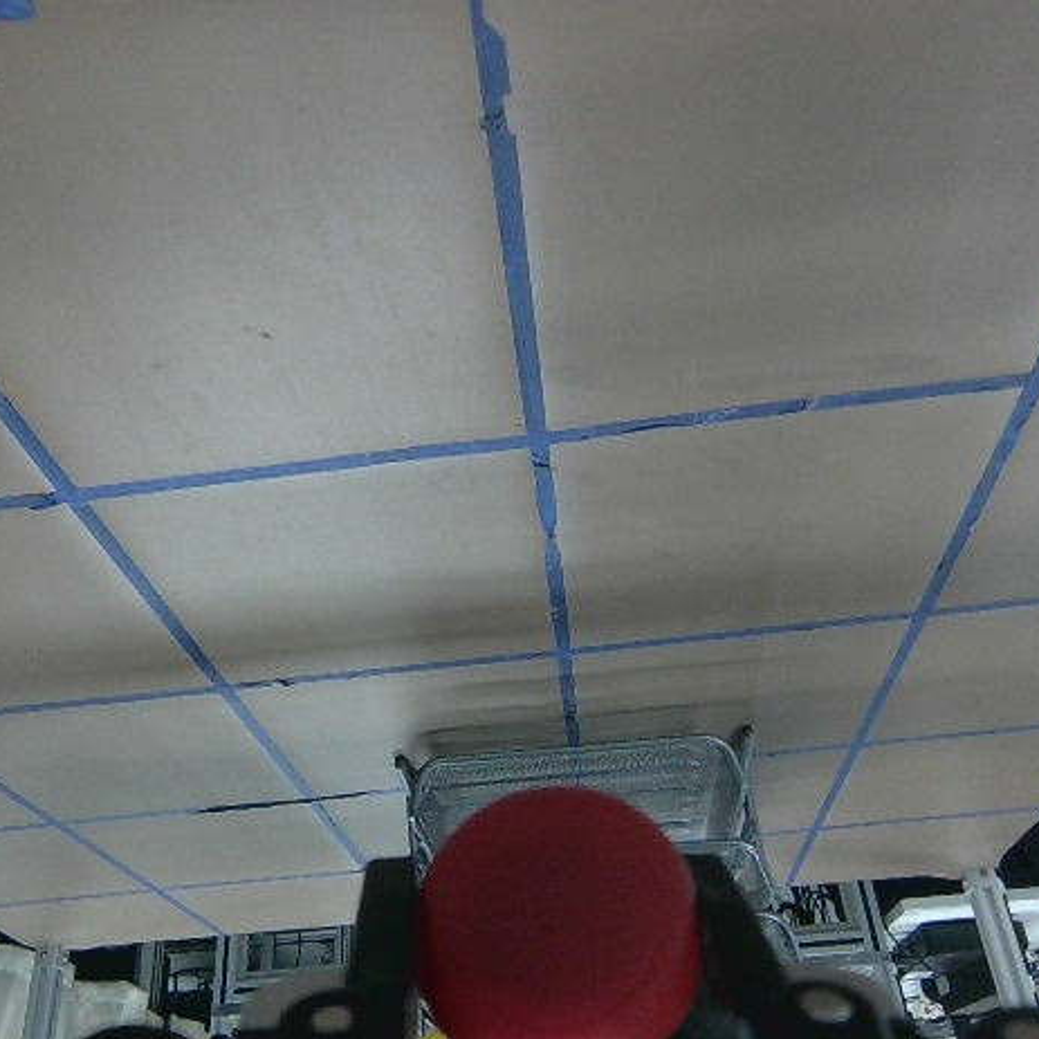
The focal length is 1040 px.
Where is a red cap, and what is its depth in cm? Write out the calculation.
Location: (557, 898)
Edge pixels: (420, 932), (696, 932)
Apparent size = 696 − 420 = 276 px
Real size ≈ 3.5 cm
Depth = focal length × real size ÷ apparent size = 1040 × 3.5 ÷ 276 = 13.2 cm
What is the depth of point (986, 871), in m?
1.21
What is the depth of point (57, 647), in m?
0.68
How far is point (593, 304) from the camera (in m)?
0.44
